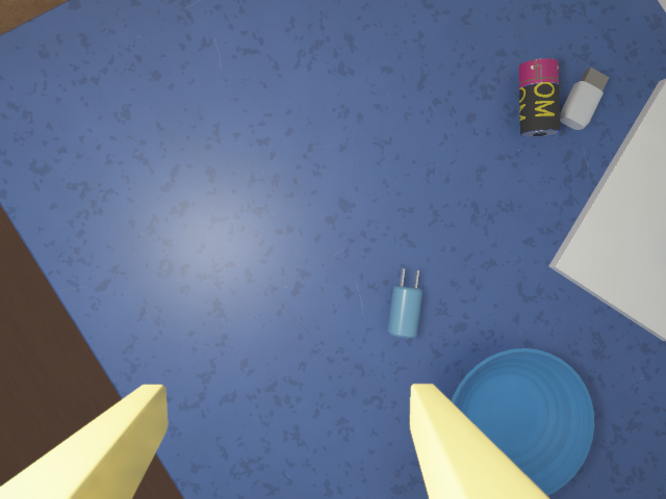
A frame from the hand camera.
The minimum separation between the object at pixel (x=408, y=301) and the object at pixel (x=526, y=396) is 0.052 m.
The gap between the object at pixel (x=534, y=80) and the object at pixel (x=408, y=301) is 0.151 m.
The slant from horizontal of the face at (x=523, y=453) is 30 deg.
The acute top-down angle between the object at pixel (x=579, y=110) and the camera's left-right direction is 63 deg.
